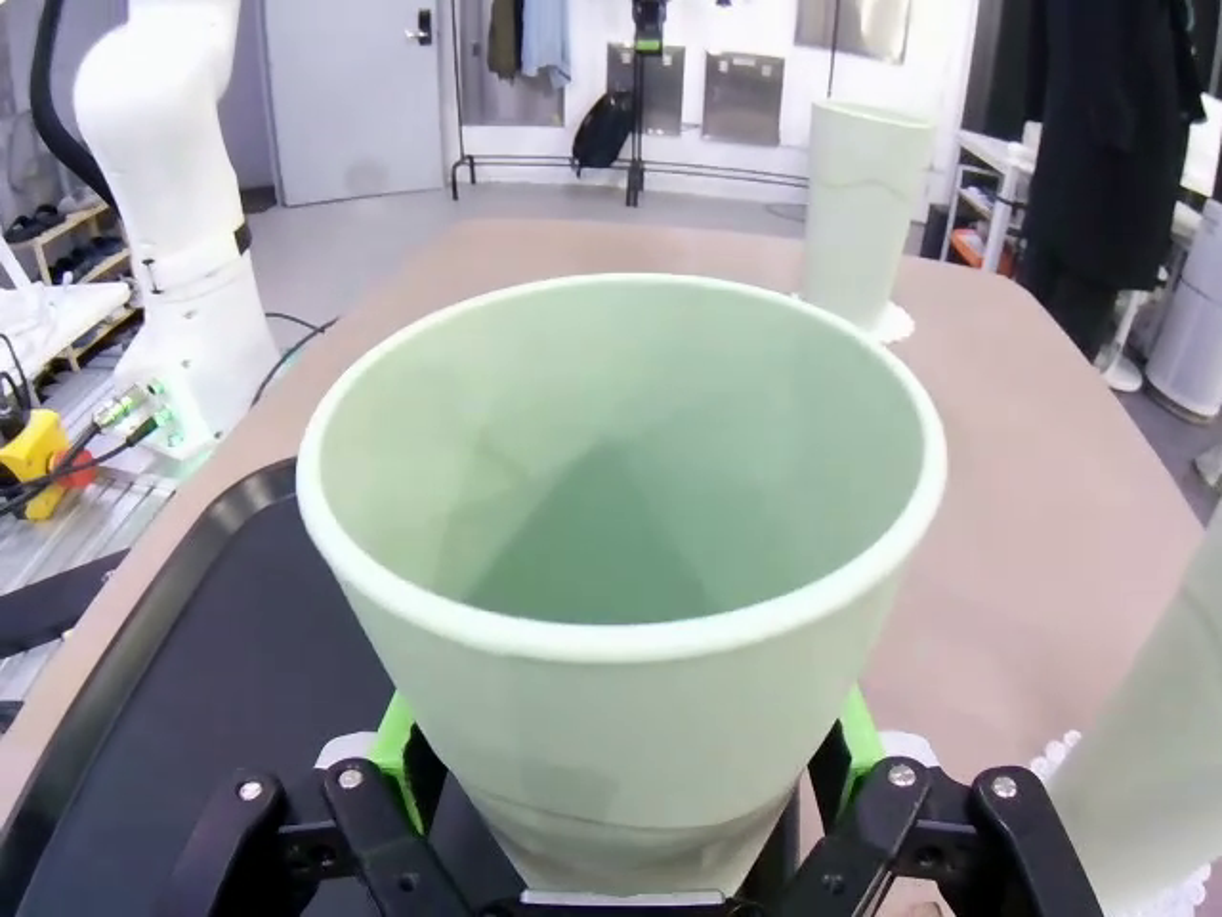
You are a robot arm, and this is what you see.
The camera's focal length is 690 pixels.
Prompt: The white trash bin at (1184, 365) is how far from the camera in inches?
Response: Approximately 79.3 inches.

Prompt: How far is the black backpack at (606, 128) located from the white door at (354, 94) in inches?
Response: Approximately 58.8 inches.

